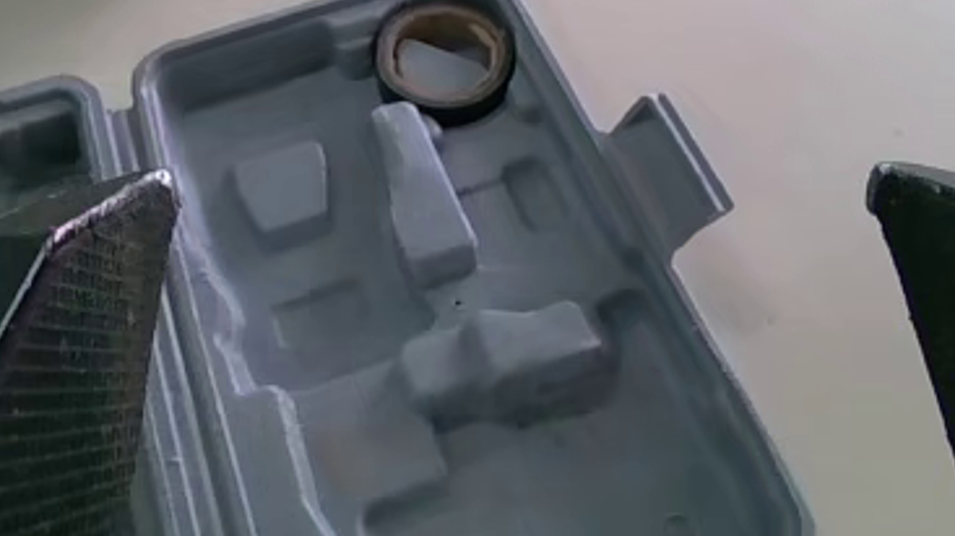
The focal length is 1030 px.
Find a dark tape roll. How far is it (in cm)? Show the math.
Location: (454, 29)
Opposite edges: (376, 63), (513, 63)
Span in the image = 513 - 376 = 137 px
Physical span: about 4.1 cm
Distance = focal length * physical span / span in the image = 1030 * 4.1 / 137 = 30.8 cm
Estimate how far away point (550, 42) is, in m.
0.33
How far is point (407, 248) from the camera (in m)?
0.27
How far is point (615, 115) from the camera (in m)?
0.31
